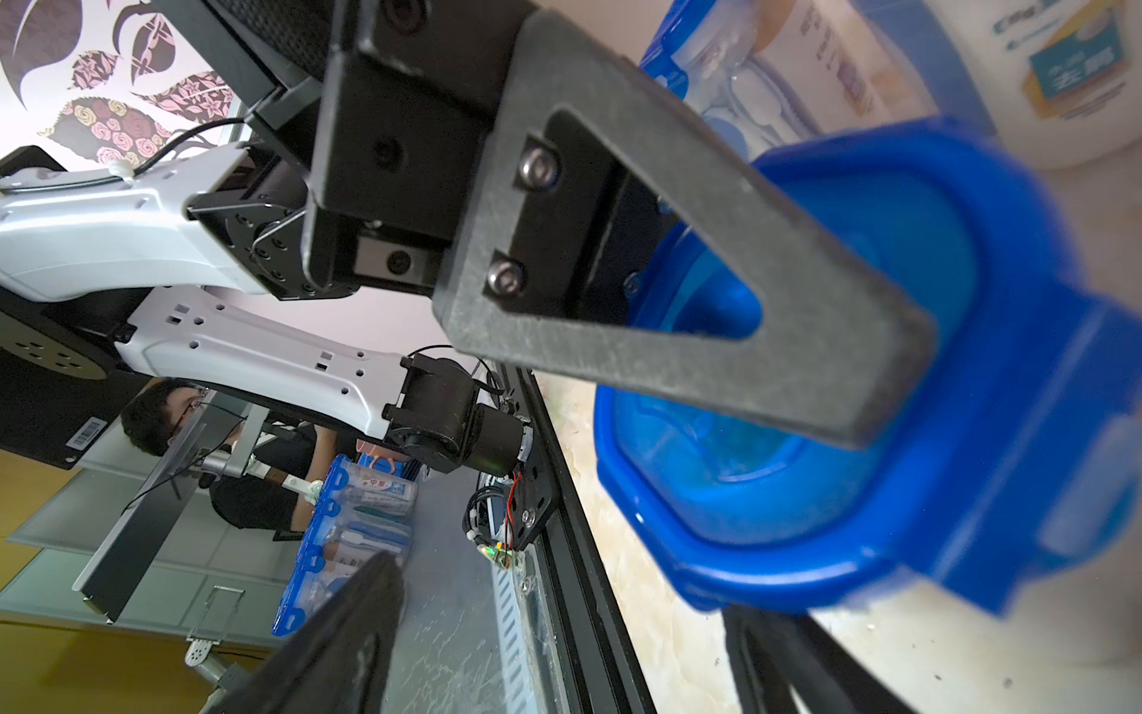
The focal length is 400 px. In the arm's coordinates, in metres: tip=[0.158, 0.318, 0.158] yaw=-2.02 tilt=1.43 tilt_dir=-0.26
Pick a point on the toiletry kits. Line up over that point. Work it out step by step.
Toiletry kits: at (809, 75)
Going straight down, the gripper lands at: (873, 682)
Gap right in the picture ≈ 0.128 m (measured in the arm's xy plane; from this camera angle, the point appears left of the landing spot)
Gap up in the picture ≈ 0.190 m
Picture right, in the arm's axes = (cos(yaw), sin(yaw)) = (cos(-2.02), sin(-2.02)) = (-0.434, -0.901)
Picture up, in the arm's axes = (-sin(yaw), cos(yaw)) = (0.901, -0.434)
Move = gap right × picture right + gap up × picture up = 0.128 × (-0.434, -0.901) + 0.190 × (0.901, -0.434) = (0.116, -0.198) m
Goal = tip + move = (0.158, 0.318) + (0.116, -0.198) = (0.274, 0.120) m
Distance to move = √(0.116² + (-0.198)²) = 0.229 m
Lined up to begin with (within 0.02 m)? 0.229 ≥ 0.02, so no
